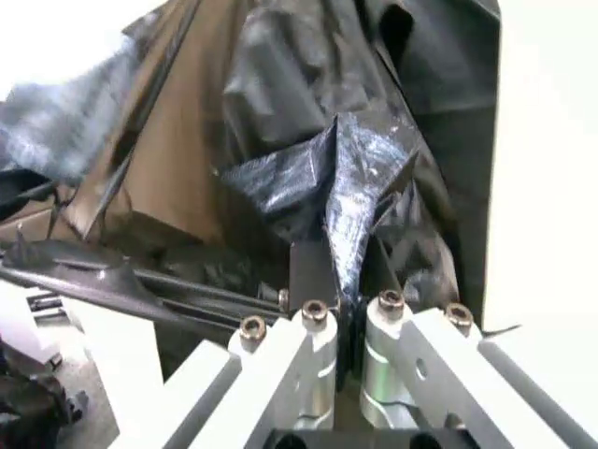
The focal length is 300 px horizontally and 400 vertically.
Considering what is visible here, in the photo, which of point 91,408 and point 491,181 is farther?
point 91,408

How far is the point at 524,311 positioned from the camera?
11.26 inches

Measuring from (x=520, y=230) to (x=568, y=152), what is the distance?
57mm

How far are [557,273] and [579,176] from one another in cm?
6.7

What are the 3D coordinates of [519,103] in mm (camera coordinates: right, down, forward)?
(181, -74, 245)

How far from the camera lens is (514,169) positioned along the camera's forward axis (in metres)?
0.26

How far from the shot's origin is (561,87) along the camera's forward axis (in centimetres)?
23.3

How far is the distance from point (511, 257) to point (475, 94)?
0.12 meters

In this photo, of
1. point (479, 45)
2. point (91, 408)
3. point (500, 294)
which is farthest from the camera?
point (91, 408)

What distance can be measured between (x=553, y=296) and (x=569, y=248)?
37mm

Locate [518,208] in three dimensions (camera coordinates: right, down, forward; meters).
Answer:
(0.194, -0.011, 0.265)

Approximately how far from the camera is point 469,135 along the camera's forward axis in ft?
0.80

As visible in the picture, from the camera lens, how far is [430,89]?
0.24 m

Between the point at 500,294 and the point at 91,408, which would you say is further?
the point at 91,408

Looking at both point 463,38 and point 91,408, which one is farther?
point 91,408

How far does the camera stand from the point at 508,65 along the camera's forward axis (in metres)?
0.24

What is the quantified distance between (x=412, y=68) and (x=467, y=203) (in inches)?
3.89

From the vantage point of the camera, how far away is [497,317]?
29.6 centimetres

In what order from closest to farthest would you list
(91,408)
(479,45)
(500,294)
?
(479,45), (500,294), (91,408)

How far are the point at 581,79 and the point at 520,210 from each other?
0.08m

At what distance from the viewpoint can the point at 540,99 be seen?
9.43 inches

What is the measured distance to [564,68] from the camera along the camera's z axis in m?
0.23

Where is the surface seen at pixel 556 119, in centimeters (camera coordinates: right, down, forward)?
(20.5, -6.3, 23.9)
